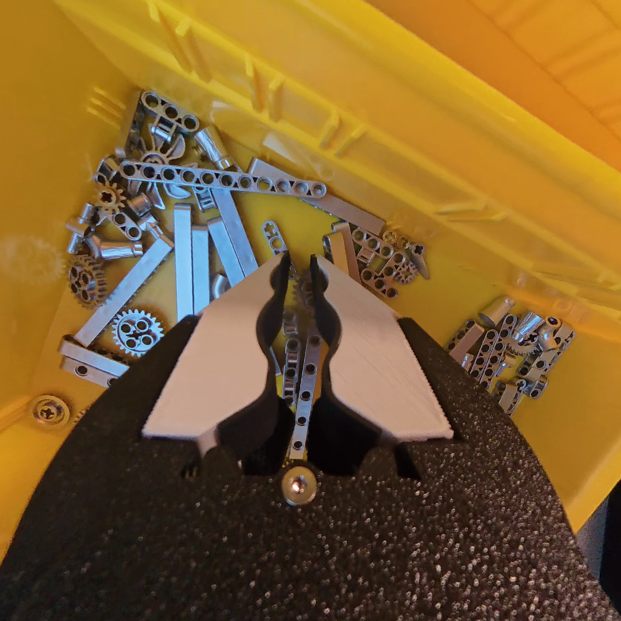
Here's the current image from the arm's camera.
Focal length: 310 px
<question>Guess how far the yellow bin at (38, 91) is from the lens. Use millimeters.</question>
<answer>87 millimeters</answer>
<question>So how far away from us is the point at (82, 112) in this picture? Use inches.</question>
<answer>4.1 inches</answer>
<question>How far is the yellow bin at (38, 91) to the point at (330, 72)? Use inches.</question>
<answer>3.7 inches</answer>
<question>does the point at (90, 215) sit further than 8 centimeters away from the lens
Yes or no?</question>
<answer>yes</answer>
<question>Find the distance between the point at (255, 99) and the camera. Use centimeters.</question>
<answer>8.2 centimeters</answer>
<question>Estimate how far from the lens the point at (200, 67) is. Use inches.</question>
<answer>3.1 inches</answer>
